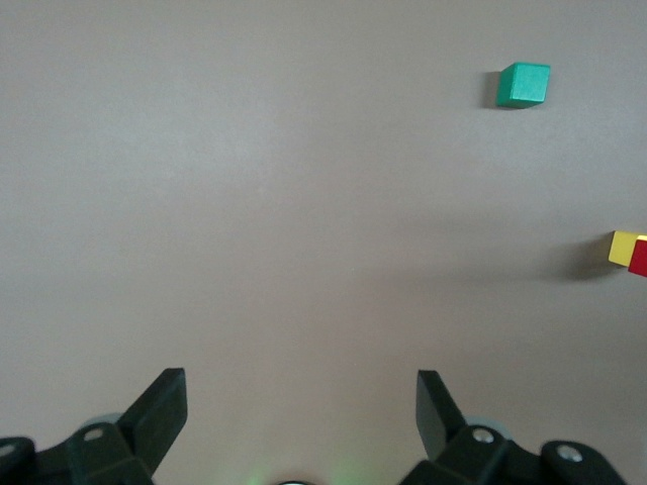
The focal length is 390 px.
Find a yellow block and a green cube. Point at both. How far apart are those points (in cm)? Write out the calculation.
Yellow block: at (623, 245), depth: about 59.9 cm
Green cube: at (524, 81), depth: about 53.5 cm
Difference in the image plane: about 29.2 cm
Depth difference = 59.9 - 53.5 = 6.4 cm
Straight-line distance = sqrt(difference in the image plane^2 + depth difference^2) = sqrt(29.2^2 + 6.4^2) = 29.9 cm
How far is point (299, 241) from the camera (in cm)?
62.6
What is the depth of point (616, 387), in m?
0.664
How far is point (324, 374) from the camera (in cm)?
66.6
